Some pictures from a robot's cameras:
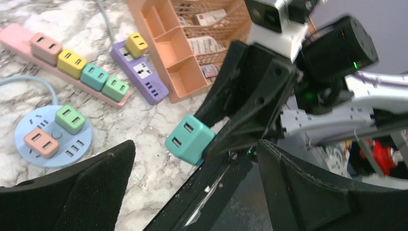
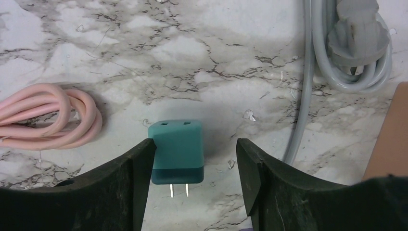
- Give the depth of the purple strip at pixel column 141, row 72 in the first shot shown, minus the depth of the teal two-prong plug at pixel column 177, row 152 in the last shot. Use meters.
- 0.329 metres
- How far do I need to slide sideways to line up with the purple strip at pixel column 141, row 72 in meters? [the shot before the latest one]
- left by 0.140 metres
